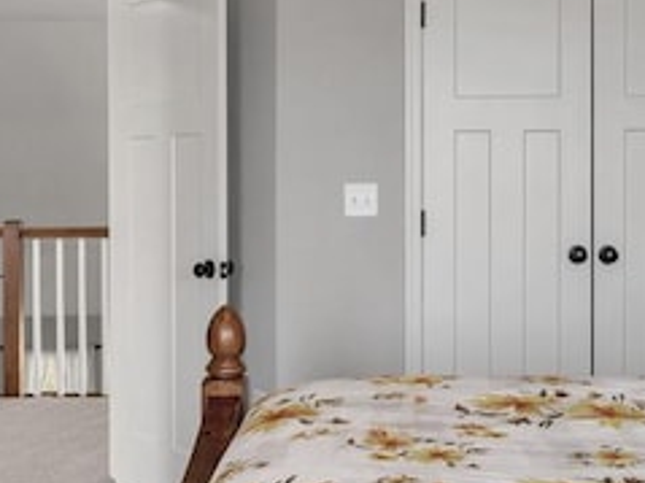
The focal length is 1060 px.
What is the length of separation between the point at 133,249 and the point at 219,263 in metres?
0.63

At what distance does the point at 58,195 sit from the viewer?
8.56 m

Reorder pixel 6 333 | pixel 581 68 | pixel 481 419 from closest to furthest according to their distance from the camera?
pixel 481 419
pixel 581 68
pixel 6 333

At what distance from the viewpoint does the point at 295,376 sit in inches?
152

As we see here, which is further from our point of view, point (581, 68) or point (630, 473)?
point (581, 68)

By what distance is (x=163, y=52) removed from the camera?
4.05 metres

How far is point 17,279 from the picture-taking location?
6.09 meters

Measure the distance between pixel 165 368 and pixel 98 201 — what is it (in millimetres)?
4670

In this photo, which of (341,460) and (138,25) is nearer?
(341,460)

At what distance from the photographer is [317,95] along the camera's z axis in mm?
3764

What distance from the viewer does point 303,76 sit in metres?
3.75

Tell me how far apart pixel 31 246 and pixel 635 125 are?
3844mm

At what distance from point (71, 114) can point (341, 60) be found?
5033 mm

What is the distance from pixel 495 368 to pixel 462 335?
0.54ft

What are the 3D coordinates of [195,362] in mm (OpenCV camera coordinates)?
(-466, 439, 3992)

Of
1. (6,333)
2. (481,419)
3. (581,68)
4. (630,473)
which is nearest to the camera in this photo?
(630,473)

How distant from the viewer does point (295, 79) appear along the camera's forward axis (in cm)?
375

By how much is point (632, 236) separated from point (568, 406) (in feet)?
5.80

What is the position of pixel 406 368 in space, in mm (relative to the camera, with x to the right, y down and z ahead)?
(301, 446, 3846)

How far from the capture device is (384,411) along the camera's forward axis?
6.89ft

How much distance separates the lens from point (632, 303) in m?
3.79

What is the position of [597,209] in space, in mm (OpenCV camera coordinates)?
(986, -119, 3763)

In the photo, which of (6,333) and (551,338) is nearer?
(551,338)
